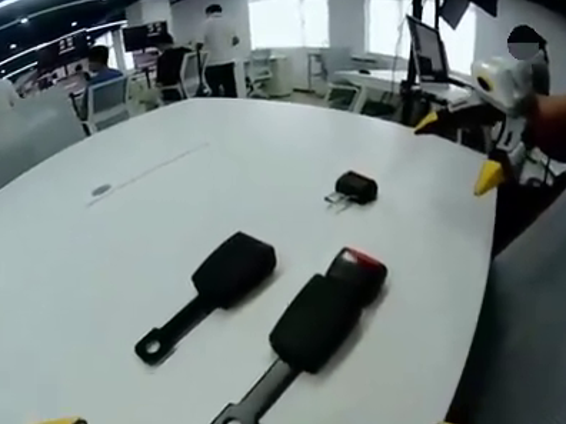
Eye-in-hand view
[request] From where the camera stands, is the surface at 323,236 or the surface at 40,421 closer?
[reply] the surface at 40,421
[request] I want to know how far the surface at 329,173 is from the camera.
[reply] 49.2 cm
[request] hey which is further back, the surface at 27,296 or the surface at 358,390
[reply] the surface at 27,296
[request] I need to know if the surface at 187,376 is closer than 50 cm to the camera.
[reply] yes
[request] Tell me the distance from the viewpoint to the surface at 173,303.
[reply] 27.0 cm
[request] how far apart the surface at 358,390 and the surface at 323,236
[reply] 18.9 cm
